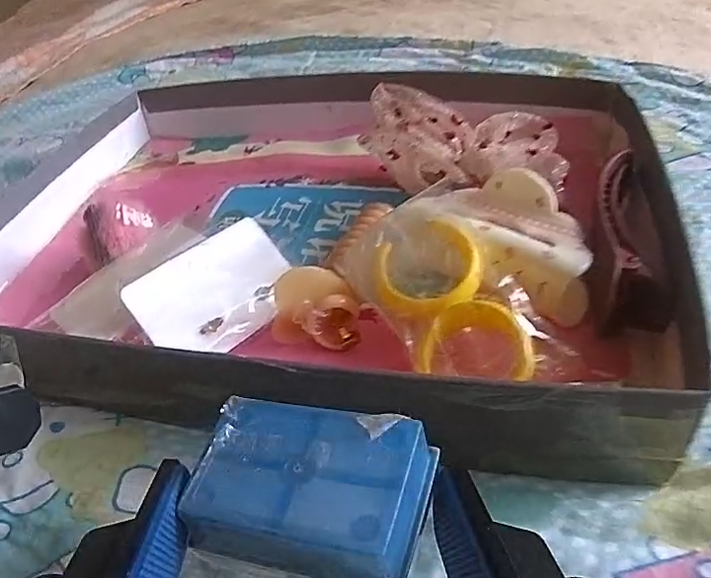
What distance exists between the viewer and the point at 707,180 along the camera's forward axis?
0.277 metres

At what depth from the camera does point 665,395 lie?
0.131 m

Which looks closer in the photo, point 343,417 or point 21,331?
point 343,417

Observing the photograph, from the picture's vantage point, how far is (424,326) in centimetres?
19.0

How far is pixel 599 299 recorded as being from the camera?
0.622 feet

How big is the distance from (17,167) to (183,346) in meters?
0.275

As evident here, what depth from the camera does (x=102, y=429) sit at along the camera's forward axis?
0.625ft

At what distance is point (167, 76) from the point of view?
1.637 feet

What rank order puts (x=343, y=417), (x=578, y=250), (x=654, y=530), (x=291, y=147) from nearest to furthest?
(x=343, y=417)
(x=654, y=530)
(x=578, y=250)
(x=291, y=147)

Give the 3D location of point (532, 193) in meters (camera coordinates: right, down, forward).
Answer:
(0.066, -0.036, 0.216)

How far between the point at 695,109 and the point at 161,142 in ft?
1.175

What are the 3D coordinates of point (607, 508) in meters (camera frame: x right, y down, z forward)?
(0.068, 0.057, 0.144)

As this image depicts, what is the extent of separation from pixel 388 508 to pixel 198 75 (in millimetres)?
472

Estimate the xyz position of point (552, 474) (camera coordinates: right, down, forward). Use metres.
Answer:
(0.055, 0.050, 0.155)

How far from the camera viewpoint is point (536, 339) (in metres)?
0.185

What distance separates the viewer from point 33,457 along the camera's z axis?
0.182 meters

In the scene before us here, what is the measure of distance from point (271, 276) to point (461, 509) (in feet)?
0.473

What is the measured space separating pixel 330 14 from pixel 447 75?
338 mm

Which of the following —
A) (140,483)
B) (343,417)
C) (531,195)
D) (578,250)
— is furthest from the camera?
(531,195)

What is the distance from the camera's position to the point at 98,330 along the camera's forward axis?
20.8 centimetres

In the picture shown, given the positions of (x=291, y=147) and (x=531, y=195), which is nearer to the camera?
(x=531, y=195)

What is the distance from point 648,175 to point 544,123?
7.5cm
